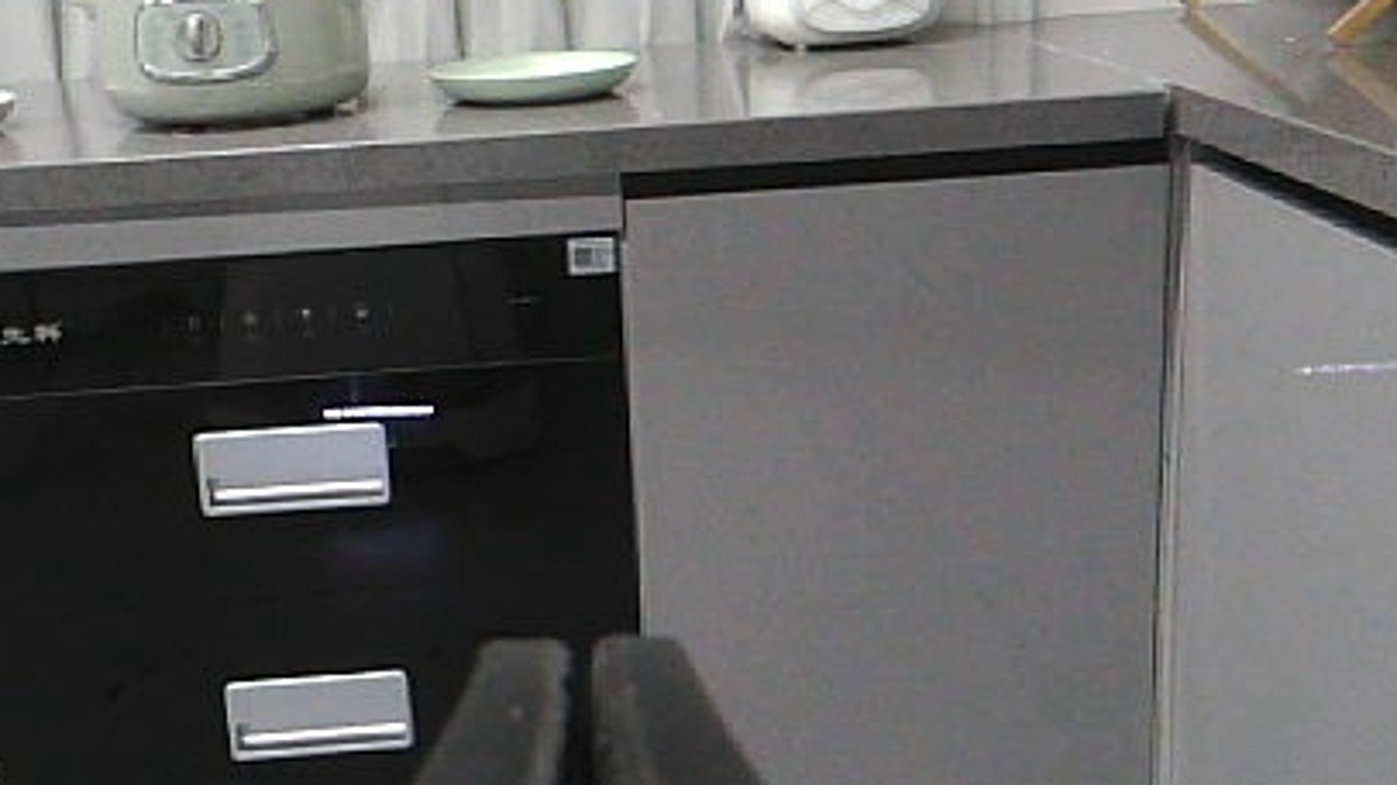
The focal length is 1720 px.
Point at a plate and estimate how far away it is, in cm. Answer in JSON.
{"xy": [510, 80], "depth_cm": 151.6}
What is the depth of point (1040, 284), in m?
1.444
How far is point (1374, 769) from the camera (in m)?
1.156
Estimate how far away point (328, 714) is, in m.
1.542
